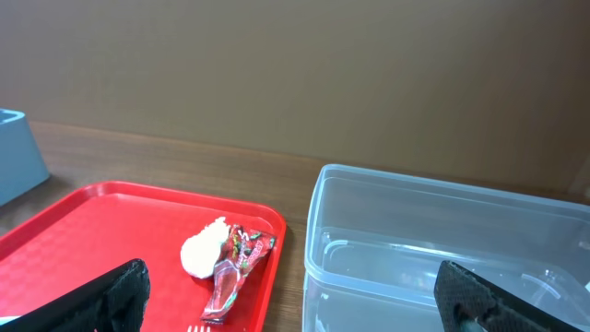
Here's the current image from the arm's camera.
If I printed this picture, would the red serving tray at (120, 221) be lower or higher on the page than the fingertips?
higher
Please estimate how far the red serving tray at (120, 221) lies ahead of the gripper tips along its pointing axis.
25 cm
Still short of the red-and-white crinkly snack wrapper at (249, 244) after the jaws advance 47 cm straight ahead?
no
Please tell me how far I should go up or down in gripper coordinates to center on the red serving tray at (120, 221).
down 16 cm
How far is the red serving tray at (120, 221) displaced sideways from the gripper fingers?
left 23 cm
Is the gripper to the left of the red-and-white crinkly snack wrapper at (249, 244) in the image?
no
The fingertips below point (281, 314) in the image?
no
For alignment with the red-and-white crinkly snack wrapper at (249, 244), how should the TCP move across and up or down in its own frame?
left 5 cm, then down 16 cm
